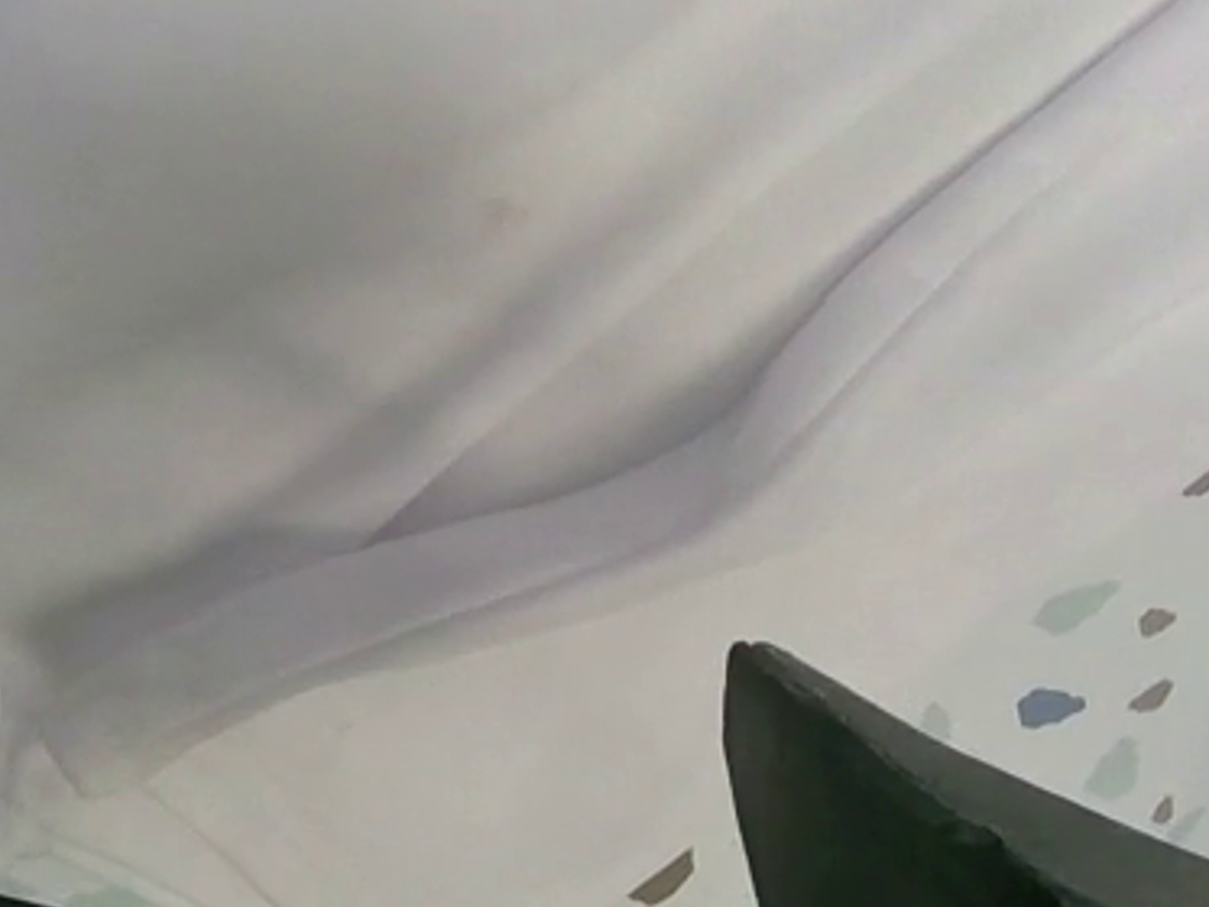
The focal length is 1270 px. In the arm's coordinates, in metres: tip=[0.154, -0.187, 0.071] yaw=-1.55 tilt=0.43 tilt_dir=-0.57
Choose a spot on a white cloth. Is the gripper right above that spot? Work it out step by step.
White cloth: at (280, 328)
Where the gripper would land: (265, 437)
Offset right in the image ≈ 0.003 m
Offset up in the image ≈ 0.018 m
Image right, in the arm's axes = (cos(yaw), sin(yaw)) = (cos(-1.55), sin(-1.55)) = (0.021, -1.000)
Image up, in the arm's axes = (-sin(yaw), cos(yaw)) = (1.000, 0.021)
Move = offset right × image right + offset up × image up = 0.003 × (0.021, -1.000) + 0.018 × (1.000, 0.021) = (0.018, -0.003) m
Target = tip + move = (0.154, -0.187) + (0.018, -0.003) = (0.172, -0.190) m
Length of the move = √(0.018² + (-0.003)²) = 0.018 m
Lined up (within 0.02 m)? 0.018 < 0.02, so yes
